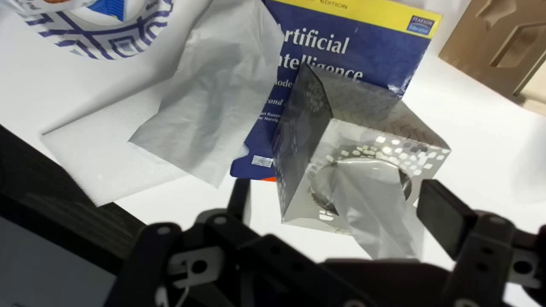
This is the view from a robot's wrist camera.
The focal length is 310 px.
In three-dimensional space, how far apart are the book at 341,38 and the napkin at 221,85, in centimetres?
Answer:
13.0 cm
ok so the napkin at 221,85 and the tissue at 375,205, which one is further away from the camera in this shot
Answer:
the napkin
What distance is the book at 341,38 from the camera at, in centimetres?
Answer:
31.9 cm
Estimate the real-world distance between the point at 148,14 and the tissue at 375,205. Give it in centimetres.
Answer:
27.9 cm
If I'm looking through this camera, how far away is the point at 70,164, in centimetres?
Answer:
41.9 cm
I need to know: is the point at 362,169 over 12 cm from the camera?
Answer:
yes
